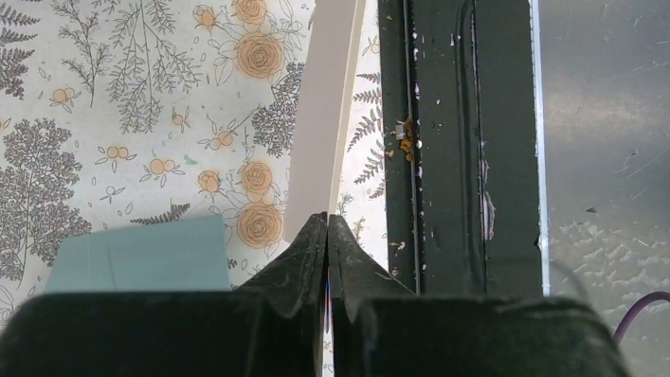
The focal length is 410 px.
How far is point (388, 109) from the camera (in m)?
0.379
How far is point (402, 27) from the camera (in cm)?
37.8
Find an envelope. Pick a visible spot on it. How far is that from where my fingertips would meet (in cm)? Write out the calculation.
Where the fingertips would meet: at (327, 224), depth ≈ 14.9 cm
Envelope: at (159, 258), depth ≈ 33.0 cm
Forward = object depth - fingertip depth = 33.0 - 14.9 = 18.1 cm
Right of the fingertips ≈ -13.9 cm
Down from the fingertips ≈ 5.1 cm
Distance = sqrt(forward^2 + right^2 + down^2) = sqrt(18.1^2 + (-13.9)^2 + 5.1^2) = 23.4 cm
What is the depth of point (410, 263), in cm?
37.9
